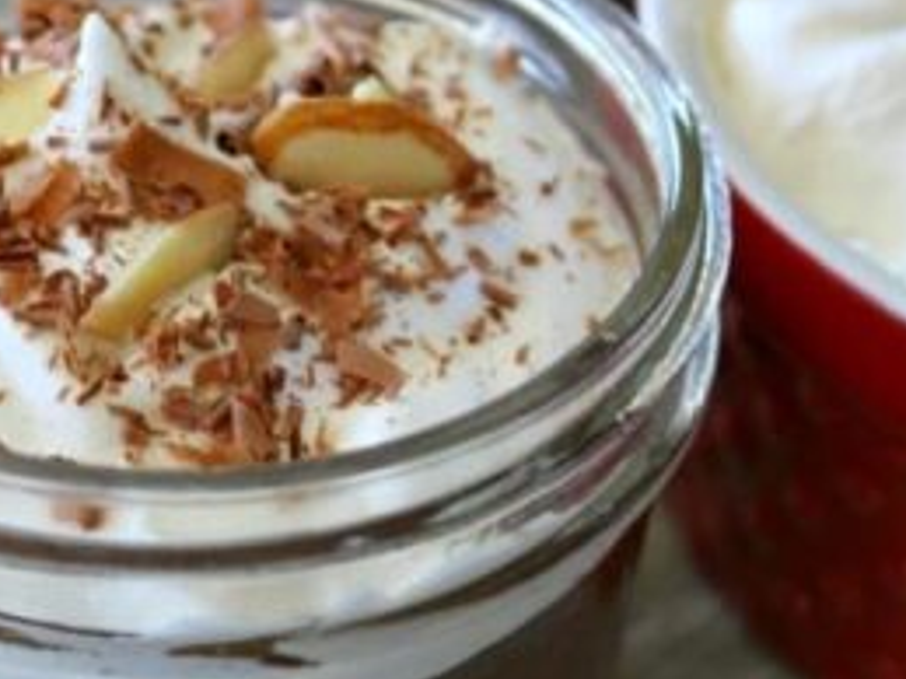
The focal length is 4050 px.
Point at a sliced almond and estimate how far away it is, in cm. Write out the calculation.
Location: (362, 148)
Endpoints: (253, 138), (477, 162)
Size in the image = √((477 − 253)² + (162 − 138)²) = 225 px
Physical size ≈ 1.6 cm
Depth = focal length × physical size / size in the image = 4050 × 1.6 / 225 = 28.8 cm
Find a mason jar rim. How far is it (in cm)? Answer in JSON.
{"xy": [229, 484], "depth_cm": 26.1}
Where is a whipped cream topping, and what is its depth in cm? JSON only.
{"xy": [197, 232], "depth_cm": 28.1}
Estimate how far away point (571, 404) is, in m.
0.271
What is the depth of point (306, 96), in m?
0.296
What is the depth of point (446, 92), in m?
0.305
